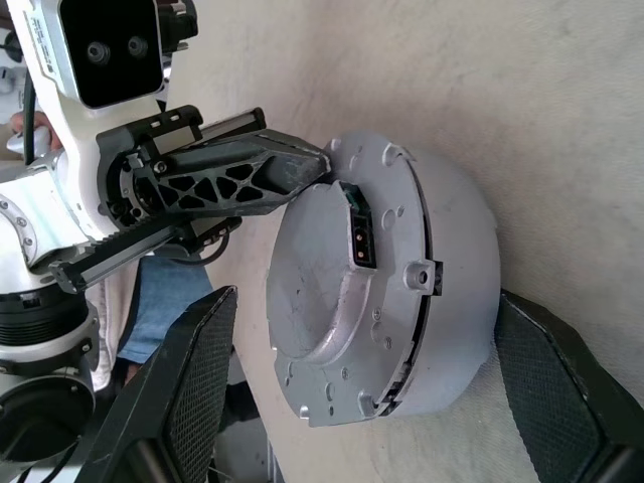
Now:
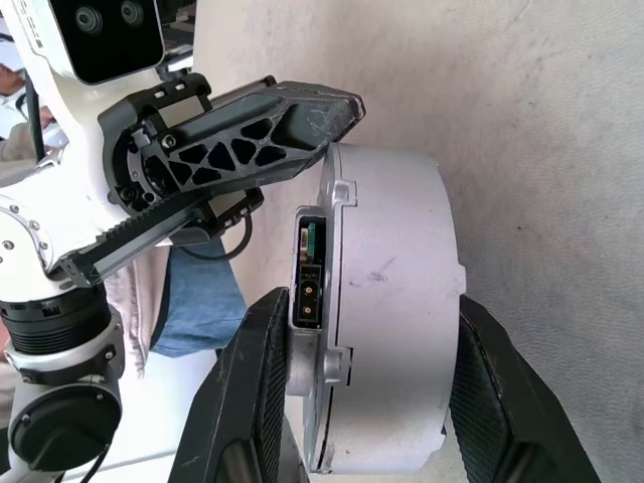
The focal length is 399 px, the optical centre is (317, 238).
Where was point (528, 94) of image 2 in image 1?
[453, 103]
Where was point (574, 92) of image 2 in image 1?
[484, 101]
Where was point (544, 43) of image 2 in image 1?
[464, 64]
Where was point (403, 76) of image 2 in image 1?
[361, 89]
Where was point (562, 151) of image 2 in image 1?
[476, 147]
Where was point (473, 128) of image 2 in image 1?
[413, 130]
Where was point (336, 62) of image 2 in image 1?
[307, 76]
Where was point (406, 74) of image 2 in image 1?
[363, 87]
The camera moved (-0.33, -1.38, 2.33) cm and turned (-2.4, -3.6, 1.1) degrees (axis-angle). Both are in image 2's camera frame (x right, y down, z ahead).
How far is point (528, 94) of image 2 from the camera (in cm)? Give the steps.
Match in image 1: (453, 103)
Lens distortion: small
Without the rotation = (453, 103) rotated by (2.4, 3.6, -1.1) degrees = (481, 78)
Disparity in x = 481 − 528 = -47 px
Pixels from centre = 481 − 317 = 164 px
Depth = (focal length × move right − pixels from centre × move ahead) / disparity = (399 × (-0.33) − 164 × 2.33) / (-47) = (-131.67 − 382.12) / (-47) = -513.79 / (-47) = 10.9 cm
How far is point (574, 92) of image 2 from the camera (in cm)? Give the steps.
Match in image 1: (484, 101)
Lens distortion: small
Without the rotation = (484, 101) rotated by (2.4, 3.6, -1.1) degrees = (514, 74)
Disparity in x = 514 − 574 = -60 px
Pixels from centre = 514 − 317 = 197 px
Depth = (focal length × move right − pixels from centre × move ahead) / disparity = (399 × (-0.33) − 197 × 2.33) / (-60) = (-131.67 − 459.01) / (-60) = -590.68 / (-60) = 9.8 cm
